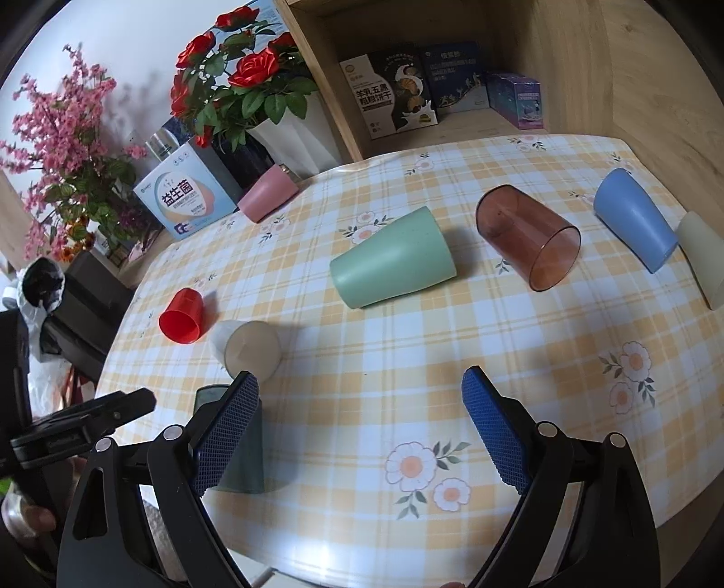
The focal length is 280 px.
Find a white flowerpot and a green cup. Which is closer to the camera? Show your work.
White flowerpot: pixel (305, 145), depth ≈ 44.8 cm
Green cup: pixel (406, 258), depth ≈ 23.1 cm
Comparison: 23.1 < 44.8
Closer: green cup
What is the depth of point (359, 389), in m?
0.233
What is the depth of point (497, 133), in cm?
45.9
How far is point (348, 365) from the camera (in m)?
0.251
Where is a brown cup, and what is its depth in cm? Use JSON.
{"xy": [531, 237], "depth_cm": 19.0}
